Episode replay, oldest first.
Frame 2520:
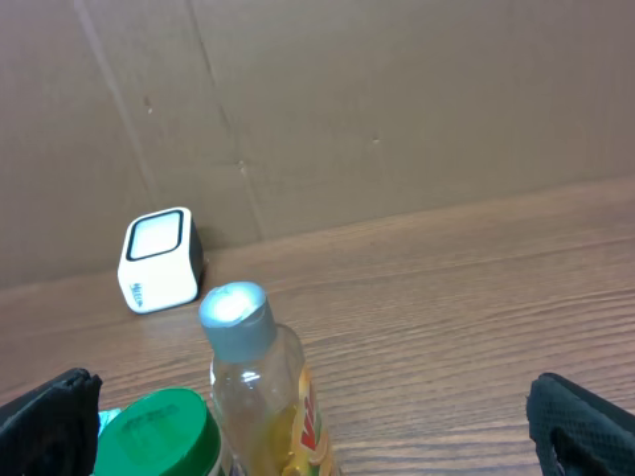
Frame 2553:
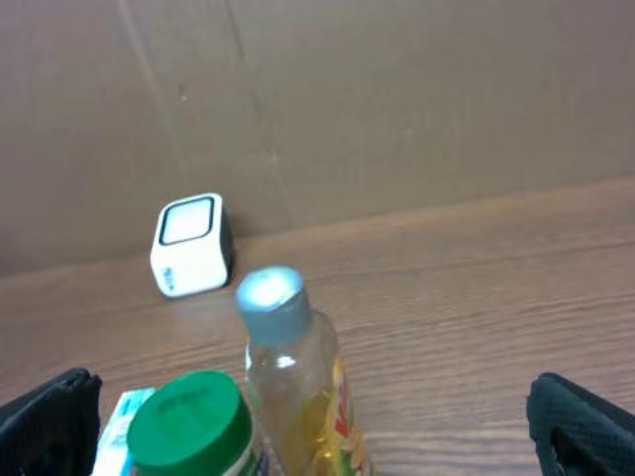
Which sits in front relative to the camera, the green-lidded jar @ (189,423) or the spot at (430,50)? the green-lidded jar @ (189,423)
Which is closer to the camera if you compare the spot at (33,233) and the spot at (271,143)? the spot at (271,143)
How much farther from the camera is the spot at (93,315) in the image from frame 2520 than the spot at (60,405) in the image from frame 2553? 488 mm
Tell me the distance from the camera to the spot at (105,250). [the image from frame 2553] 740 mm
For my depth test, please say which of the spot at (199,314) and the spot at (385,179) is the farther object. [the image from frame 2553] the spot at (385,179)
